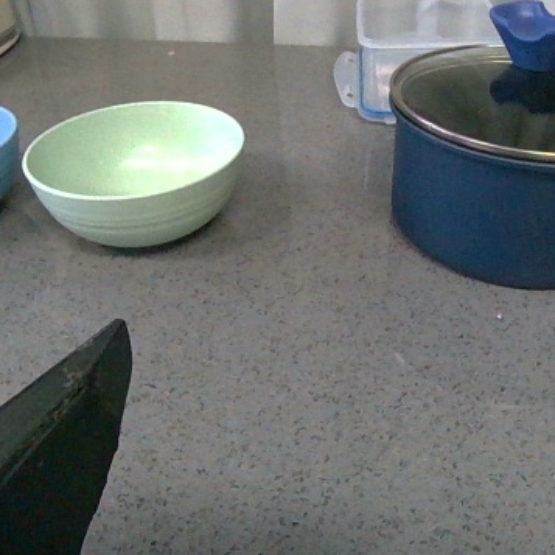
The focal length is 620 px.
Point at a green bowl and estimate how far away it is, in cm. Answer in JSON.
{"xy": [131, 174], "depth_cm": 44.0}
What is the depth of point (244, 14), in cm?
75.6
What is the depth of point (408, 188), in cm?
37.6
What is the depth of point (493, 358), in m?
0.30
